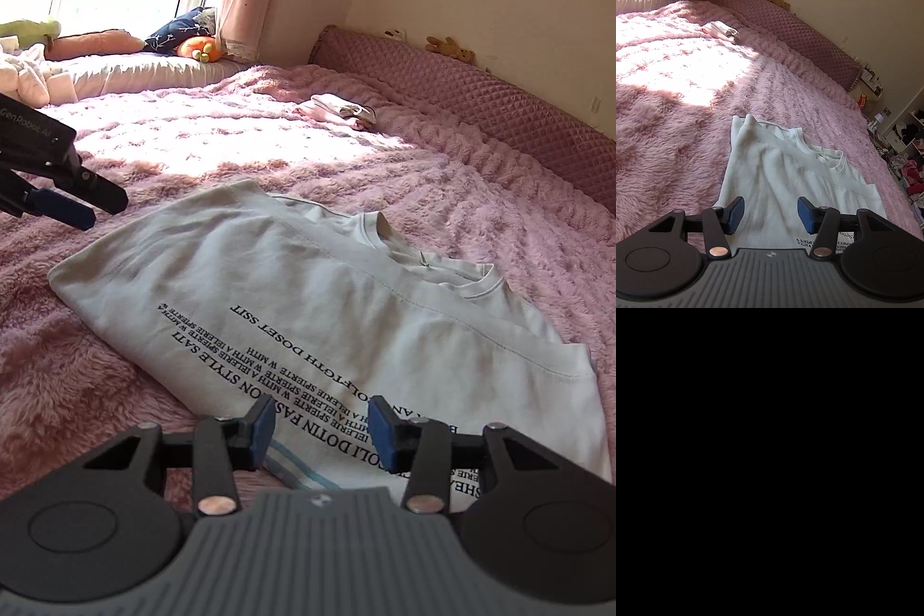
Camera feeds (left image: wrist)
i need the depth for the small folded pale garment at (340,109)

Approximately 118.9 centimeters

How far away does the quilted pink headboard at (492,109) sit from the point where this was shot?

Approximately 148.2 centimeters

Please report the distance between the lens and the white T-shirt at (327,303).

Approximately 28.4 centimeters

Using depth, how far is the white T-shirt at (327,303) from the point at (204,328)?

Approximately 10.2 centimeters

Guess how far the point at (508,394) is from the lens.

Approximately 25.3 centimeters

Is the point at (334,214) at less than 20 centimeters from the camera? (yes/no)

No

